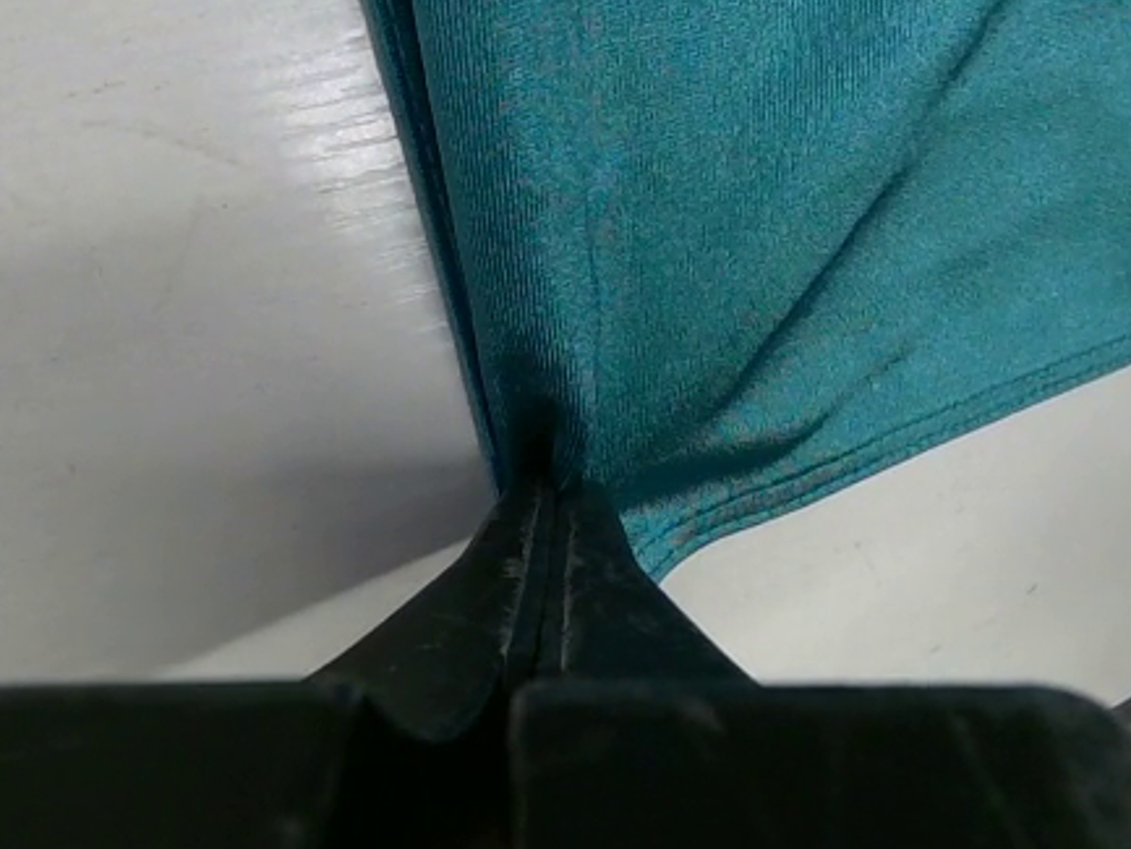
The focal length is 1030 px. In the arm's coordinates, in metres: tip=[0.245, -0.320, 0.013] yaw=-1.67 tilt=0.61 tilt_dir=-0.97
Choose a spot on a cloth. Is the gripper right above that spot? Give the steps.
Cloth: at (858, 90)
Going straight down, the gripper lands at: (547, 481)
Gap right in the image ≈ 0.049 m
Gap up in the image ≈ 0.053 m
Image right, in the arm's axes = (cos(yaw), sin(yaw)) = (cos(-1.67), sin(-1.67)) = (-0.099, -0.995)
Image up, in the arm's axes = (-sin(yaw), cos(yaw)) = (0.995, -0.099)
Move = gap right × image right + gap up × image up = 0.049 × (-0.099, -0.995) + 0.053 × (0.995, -0.099) = (0.048, -0.054) m
Target = tip + move = (0.245, -0.320) + (0.048, -0.054) = (0.293, -0.374) m
Distance to move = √(0.048² + (-0.054)²) = 0.072 m
Lined up (within 0.02 m)? 0.072 ≥ 0.02, so no
